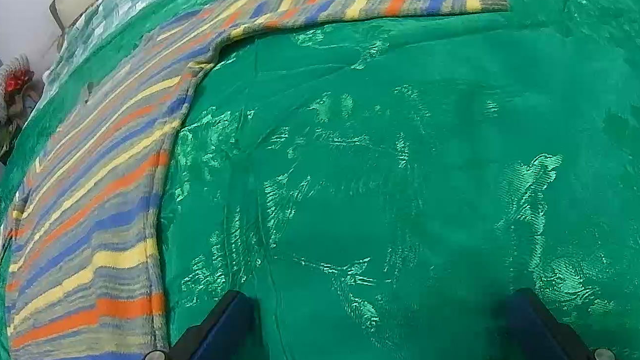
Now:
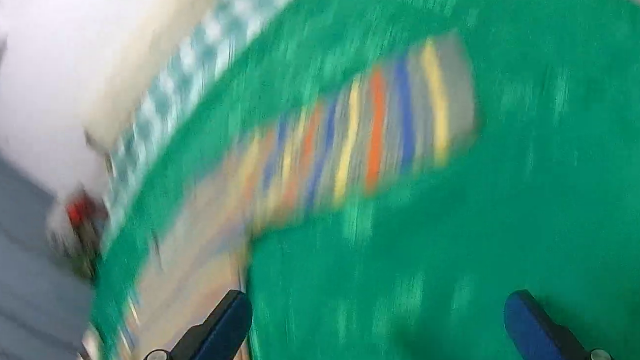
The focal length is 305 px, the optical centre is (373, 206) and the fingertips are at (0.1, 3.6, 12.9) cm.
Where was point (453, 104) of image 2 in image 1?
out of view
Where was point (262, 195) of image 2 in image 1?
[248, 21]
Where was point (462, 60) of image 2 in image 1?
out of view
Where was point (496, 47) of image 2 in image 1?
out of view
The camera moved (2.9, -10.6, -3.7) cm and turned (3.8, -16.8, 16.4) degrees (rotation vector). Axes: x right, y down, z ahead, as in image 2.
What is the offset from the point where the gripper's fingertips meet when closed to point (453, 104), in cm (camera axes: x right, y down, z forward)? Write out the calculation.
In image 1: out of view, so can't triangulate
Estimated depth: about 20.2 cm
Right of the camera: about 5.7 cm
Down from the camera: about -7.2 cm
From the fingertips = (right, down, depth) - fingertips = (5.7, -7.2, 20.2) - (0.1, 3.6, 12.9) = (5.6, -10.8, 7.3) cm
Would closing now pinch that exact spot? no
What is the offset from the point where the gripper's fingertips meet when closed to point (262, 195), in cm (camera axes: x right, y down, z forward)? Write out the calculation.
In image 1: (248, 21)
Lens distortion: too large to triangulate
Estimated depth: about 28.3 cm
Right of the camera: about -10.9 cm
Down from the camera: about -1.1 cm
From the fingertips = (right, down, depth) - fingertips = (-10.9, -1.1, 28.3) - (0.1, 3.6, 12.9) = (-11.0, -4.7, 15.4) cm
Would closing now pinch that exact spot? no
